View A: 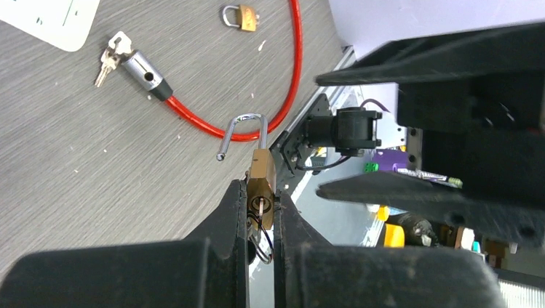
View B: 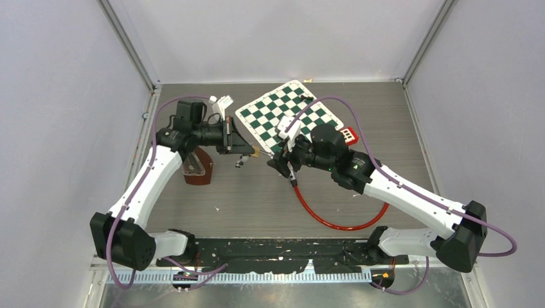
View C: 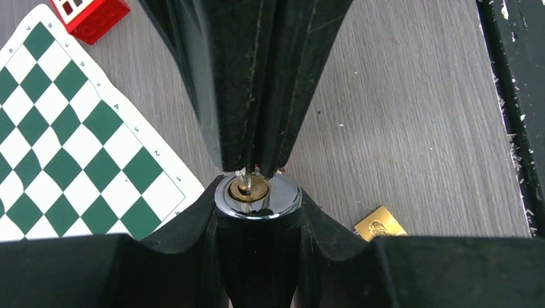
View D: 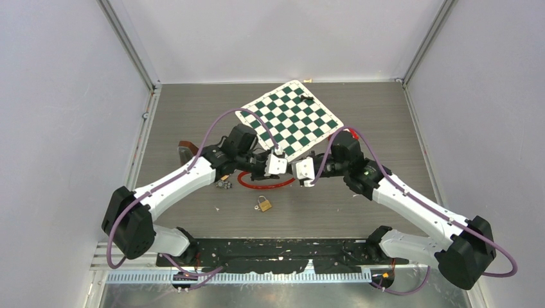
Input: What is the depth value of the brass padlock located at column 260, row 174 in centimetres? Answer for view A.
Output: 13.5 centimeters
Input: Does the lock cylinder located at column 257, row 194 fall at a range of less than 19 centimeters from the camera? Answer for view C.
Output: yes
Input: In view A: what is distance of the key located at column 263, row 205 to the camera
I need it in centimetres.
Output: 13.1 centimeters
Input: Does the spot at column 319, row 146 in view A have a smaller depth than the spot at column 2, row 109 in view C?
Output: no
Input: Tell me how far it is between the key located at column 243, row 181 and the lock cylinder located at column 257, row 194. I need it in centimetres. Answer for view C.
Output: 0.6 centimeters
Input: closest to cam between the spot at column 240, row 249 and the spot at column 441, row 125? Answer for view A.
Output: the spot at column 240, row 249
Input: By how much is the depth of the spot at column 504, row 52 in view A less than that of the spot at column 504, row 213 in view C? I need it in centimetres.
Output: 9.7 centimeters
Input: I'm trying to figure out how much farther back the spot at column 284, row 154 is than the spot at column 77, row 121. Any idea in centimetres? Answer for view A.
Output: 26.5 centimeters
